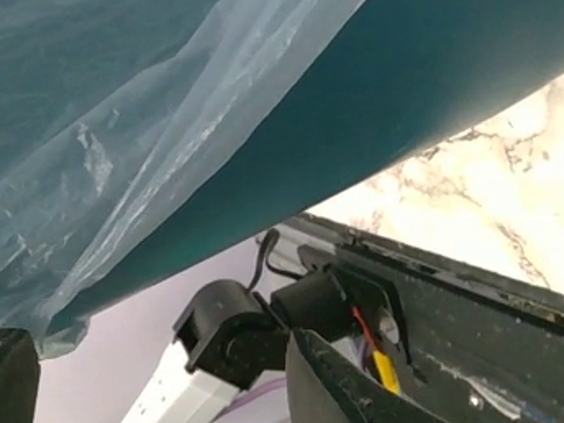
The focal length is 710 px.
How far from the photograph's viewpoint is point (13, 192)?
127 millimetres

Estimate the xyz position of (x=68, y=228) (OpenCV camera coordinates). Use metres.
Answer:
(-0.041, 0.003, 0.131)

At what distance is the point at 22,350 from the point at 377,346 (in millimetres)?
511

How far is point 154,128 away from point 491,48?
0.310ft

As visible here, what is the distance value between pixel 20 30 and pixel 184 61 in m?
0.029

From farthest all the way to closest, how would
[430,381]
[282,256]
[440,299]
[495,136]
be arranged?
[282,256] > [430,381] > [440,299] > [495,136]

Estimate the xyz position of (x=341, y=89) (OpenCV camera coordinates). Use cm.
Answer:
(1.3, -2.7, 16.4)

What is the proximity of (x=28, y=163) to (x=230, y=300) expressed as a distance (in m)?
0.481

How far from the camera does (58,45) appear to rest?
12.1 centimetres

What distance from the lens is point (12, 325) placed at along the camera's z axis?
5.37 inches

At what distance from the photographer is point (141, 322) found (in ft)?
2.897

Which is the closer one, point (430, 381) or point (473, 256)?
point (473, 256)

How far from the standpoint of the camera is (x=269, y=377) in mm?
885

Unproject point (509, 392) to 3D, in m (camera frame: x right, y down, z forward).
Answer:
(0.134, 0.109, 0.441)

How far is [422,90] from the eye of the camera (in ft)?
0.593

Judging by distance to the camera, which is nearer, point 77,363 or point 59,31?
point 59,31

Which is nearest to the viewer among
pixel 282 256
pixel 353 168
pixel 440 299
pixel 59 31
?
pixel 59 31

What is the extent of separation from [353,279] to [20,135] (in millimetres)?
495

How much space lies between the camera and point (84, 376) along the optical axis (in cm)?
86.2

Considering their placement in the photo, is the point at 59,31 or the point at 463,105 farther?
the point at 463,105

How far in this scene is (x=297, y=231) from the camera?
28.67 inches

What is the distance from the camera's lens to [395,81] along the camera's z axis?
0.564 feet

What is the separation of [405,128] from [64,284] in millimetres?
98
